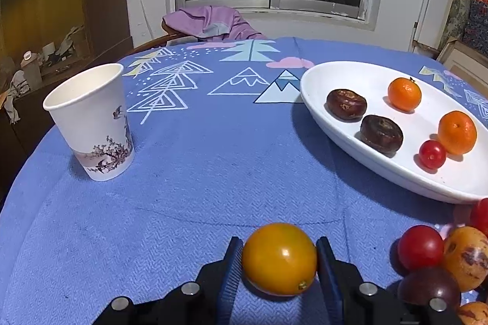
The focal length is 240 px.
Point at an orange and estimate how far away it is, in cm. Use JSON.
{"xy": [278, 259], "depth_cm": 10.2}
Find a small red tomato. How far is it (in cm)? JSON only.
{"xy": [421, 245], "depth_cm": 11.8}
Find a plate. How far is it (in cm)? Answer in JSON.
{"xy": [472, 177], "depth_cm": 18.9}
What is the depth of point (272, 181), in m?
0.18
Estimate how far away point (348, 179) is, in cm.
18.3
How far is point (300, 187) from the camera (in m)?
0.17
